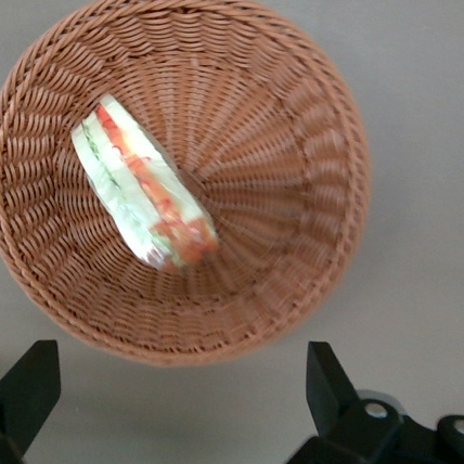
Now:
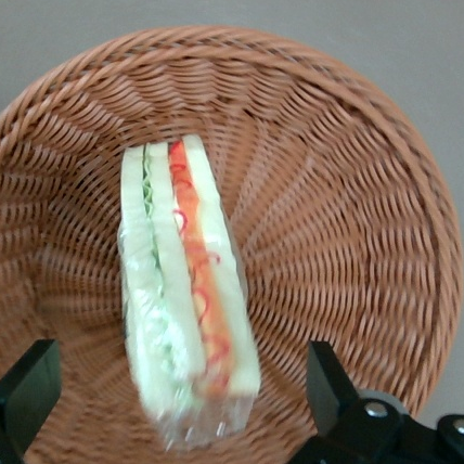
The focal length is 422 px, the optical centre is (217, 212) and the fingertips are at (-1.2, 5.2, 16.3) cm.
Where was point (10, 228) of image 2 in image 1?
[38, 224]
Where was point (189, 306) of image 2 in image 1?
[140, 193]
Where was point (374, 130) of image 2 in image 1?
[208, 13]
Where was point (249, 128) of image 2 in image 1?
[141, 66]
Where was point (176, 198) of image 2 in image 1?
[109, 140]
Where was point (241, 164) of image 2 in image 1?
[150, 94]
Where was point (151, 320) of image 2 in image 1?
[122, 212]
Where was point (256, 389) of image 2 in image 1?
[200, 216]
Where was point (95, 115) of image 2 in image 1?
[39, 123]
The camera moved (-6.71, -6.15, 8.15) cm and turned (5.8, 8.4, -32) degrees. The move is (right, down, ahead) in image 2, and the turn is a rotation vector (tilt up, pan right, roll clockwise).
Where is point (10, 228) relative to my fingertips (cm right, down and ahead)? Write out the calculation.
In image 1: (38, 224)
Lens distortion: small
Corrected for the turn = (38, 224) rotated by (-5.8, -8.4, 32) degrees = (-25, 146)
Disparity in y = 146 − 228 = -82 px
Pixels from centre = 146 − 212 = -66 px
Depth = (focal length × move down − pixels from centre × move ahead) ÷ disparity = (422 × (-6.15) − (-66) × 8.15) ÷ (-82) = (-2595.3 − (-537.9)) ÷ (-82) = -2057.4 ÷ (-82) = 25.1 cm
Right of the camera = (x − centre x) × depth ÷ focal length = (10 − 217) × 25.1 ÷ 422 = -12.3 cm
Down from the camera = (y − centre y) × depth ÷ focal length = (228 − 212) × 25.1 ÷ 422 = 1.0 cm
From the fingertips = (right, down, depth) − fingertips = (-12.3, 1.0, 25.1) − (-1.2, 5.2, 16.3) = (-11.1, -4.2, 8.8) cm
Between the fingers? no
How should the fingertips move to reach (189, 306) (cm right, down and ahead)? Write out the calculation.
In image 1: (140, 193)
Lens distortion: small
Corrected for the turn = (140, 193) rotated by (-5.8, -8.4, 32) degrees = (89, 177)
Disparity in y = 177 − 306 = -129 px
Pixels from centre = 177 − 212 = -35 px
Depth = (focal length × move down − pixels from centre × move ahead) ÷ disparity = (422 × (-6.15) − (-35) × 8.15) ÷ (-129) = (-2595.3 − (-285.25)) ÷ (-129) = -2310.05 ÷ (-129) = 17.9 cm
Right of the camera = (x − centre x) × depth ÷ focal length = (189 − 217) × 17.9 ÷ 422 = -1.2 cm
Down from the camera = (y − centre y) × depth ÷ focal length = (306 − 212) × 17.9 ÷ 422 = 4.0 cm
From the fingertips = (right, down, depth) − fingertips = (-1.2, 4.0, 17.9) − (-1.2, 5.2, 16.3) = (0.0, -1.2, 1.6) cm
Between the fingers? no
